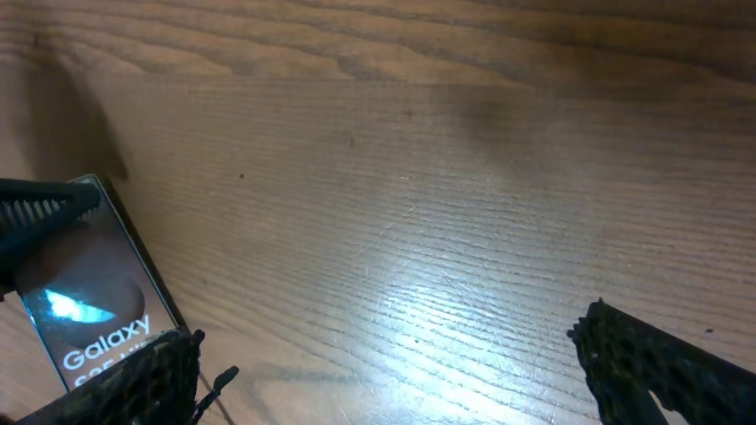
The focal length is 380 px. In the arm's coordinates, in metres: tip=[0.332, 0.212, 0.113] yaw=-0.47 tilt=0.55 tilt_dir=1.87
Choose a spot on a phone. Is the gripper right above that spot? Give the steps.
Phone: pixel (100, 307)
Spot straight below the gripper: (463, 266)
Gap right in the picture ~ -0.269 m
Gap up in the picture ~ -0.049 m
Picture right, in the arm's axes = (cos(yaw), sin(yaw)) = (cos(-0.47), sin(-0.47)) = (0.892, -0.453)
Picture up, in the arm's axes = (-sin(yaw), cos(yaw)) = (0.453, 0.892)
Move = gap right * picture right + gap up * picture up = -0.269 * (0.892, -0.453) + (-0.049) * (0.453, 0.892) = (-0.262, 0.078) m
Goal = tip + move = (0.332, 0.212) + (-0.262, 0.078) = (0.070, 0.290) m
Distance to move = sqrt((-0.262)**2 + 0.078**2) = 0.273 m
Lined up (within 0.02 m)? 0.273 >= 0.02, so no
